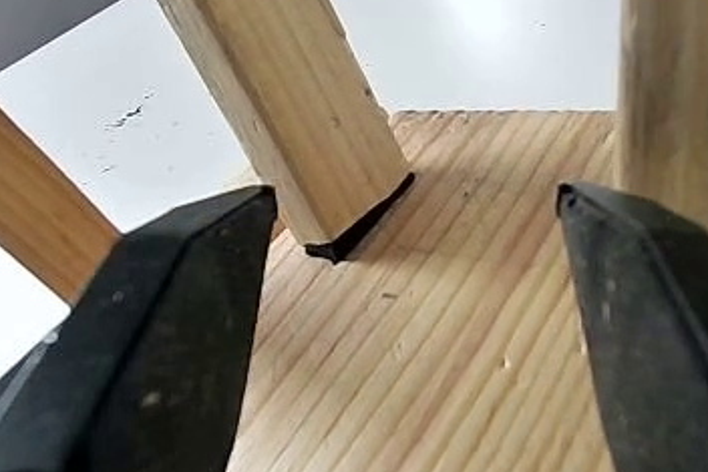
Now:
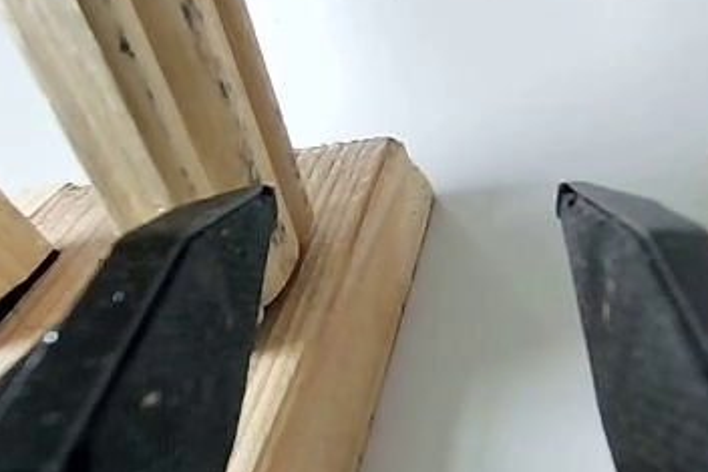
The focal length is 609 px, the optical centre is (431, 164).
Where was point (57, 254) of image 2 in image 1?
[413, 177]
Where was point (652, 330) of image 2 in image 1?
on the gripper
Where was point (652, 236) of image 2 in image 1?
on the gripper
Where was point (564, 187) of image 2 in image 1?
on the gripper
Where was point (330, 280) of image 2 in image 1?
out of view
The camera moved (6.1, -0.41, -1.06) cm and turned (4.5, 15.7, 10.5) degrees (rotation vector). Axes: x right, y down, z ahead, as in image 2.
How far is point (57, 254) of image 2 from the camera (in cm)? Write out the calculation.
Match in image 1: (413, 177)
Lens distortion: small
With the camera's turn undone = (413, 177) rotated by (-4.5, -15.7, -10.5) degrees = (248, 246)
Shift in x = 248 − 57 = 191 px
Pixels from centre = 248 − 431 = -183 px
Depth = (focal length × move right − pixels from centre × move ahead) / shift = (609 × 6.1 − (-183) × (-1.06)) / 191 = (3714.9 − 193.98) / 191 = 3520.92 / 191 = 18.4 cm
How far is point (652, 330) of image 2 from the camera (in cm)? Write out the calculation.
Match in image 1: it moves with the camera, so can't triangulate
Depth ≈ 6.8 cm
